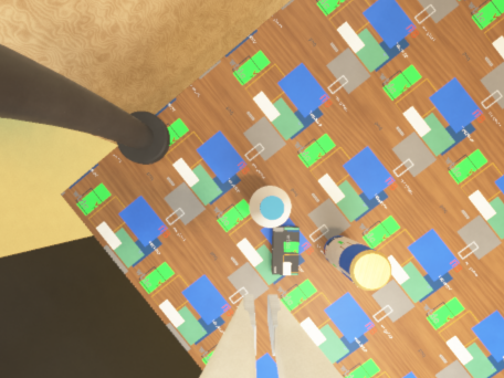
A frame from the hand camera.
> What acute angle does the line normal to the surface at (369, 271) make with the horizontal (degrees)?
90
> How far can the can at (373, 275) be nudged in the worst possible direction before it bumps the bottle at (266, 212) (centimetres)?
9.5
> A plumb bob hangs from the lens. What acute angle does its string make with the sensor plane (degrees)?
88
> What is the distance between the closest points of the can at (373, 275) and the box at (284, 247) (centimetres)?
4.6
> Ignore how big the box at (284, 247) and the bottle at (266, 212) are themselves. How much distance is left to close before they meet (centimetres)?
1.0
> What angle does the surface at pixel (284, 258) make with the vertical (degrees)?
90
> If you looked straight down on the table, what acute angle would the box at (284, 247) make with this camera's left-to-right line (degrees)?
89
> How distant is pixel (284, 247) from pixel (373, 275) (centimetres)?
14.9
